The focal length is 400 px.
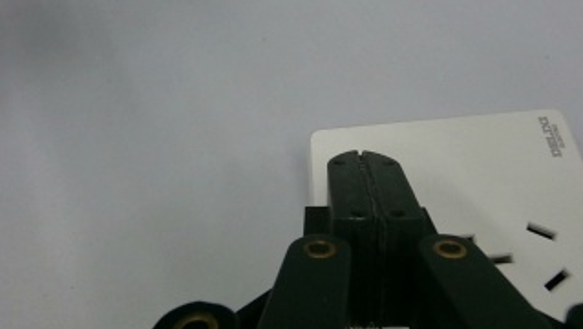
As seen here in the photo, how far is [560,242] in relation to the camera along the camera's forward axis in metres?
0.106

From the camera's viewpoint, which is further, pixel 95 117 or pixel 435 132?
pixel 95 117

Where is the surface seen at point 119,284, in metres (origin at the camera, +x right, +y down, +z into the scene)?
(-0.060, 0.042, 0.146)

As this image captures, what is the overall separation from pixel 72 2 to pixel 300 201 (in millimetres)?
174

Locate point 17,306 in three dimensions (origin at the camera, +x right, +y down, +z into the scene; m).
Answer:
(-0.096, 0.050, 0.148)

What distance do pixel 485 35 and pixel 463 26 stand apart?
1.1 cm

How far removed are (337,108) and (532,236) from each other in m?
0.088

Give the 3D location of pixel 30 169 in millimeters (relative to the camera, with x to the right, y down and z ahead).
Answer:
(-109, 2, 175)

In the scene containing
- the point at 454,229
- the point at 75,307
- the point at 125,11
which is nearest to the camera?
the point at 454,229

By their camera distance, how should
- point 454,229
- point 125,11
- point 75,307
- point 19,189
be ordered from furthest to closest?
1. point 125,11
2. point 19,189
3. point 75,307
4. point 454,229

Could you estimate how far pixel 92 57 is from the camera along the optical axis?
20.1 cm

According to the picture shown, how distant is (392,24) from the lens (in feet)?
0.601

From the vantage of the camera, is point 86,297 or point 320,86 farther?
point 320,86

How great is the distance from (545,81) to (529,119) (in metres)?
0.048

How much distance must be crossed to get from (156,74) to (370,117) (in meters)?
0.102

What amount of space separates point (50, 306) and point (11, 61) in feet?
0.424

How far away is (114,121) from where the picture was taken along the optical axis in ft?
0.591

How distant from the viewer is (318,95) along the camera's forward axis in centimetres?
17.0

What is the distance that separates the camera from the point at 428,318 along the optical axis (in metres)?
0.065

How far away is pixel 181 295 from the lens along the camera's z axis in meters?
0.141

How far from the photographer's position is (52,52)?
0.206 meters

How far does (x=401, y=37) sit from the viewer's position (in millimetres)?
179
